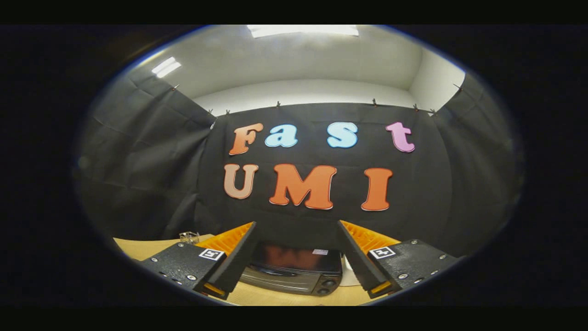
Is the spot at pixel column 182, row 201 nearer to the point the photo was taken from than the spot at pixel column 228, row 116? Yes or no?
yes
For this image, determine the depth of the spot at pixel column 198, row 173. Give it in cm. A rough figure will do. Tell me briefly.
It's 116 centimetres away.
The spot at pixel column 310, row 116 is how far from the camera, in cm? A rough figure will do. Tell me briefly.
That's 102 centimetres.
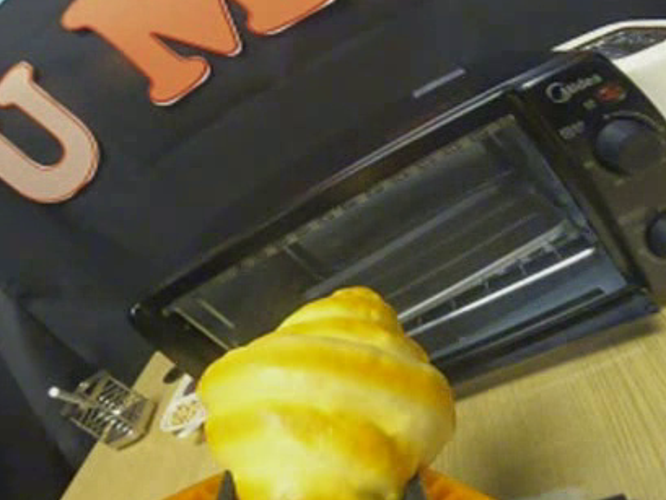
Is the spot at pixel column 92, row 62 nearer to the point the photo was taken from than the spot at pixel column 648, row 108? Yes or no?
no
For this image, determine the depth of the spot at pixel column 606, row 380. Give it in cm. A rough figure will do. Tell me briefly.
It's 29 centimetres away.
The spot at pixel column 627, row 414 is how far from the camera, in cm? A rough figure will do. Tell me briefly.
That's 26 centimetres.
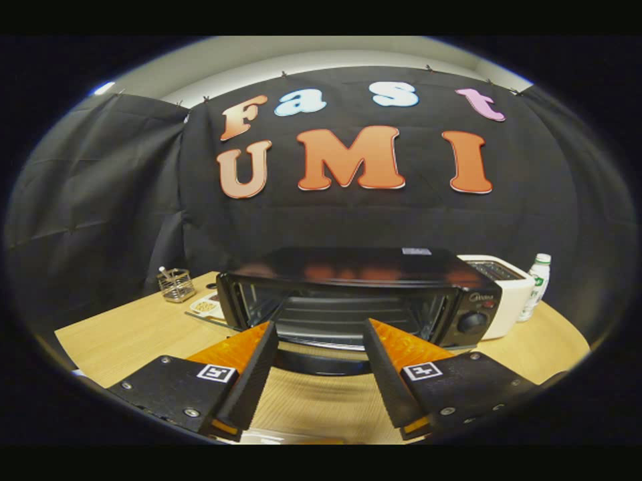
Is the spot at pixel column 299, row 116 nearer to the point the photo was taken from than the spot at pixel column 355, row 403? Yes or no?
no
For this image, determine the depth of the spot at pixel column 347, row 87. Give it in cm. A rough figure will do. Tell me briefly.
It's 68 centimetres away.
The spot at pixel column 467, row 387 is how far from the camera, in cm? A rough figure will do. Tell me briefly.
That's 5 centimetres.
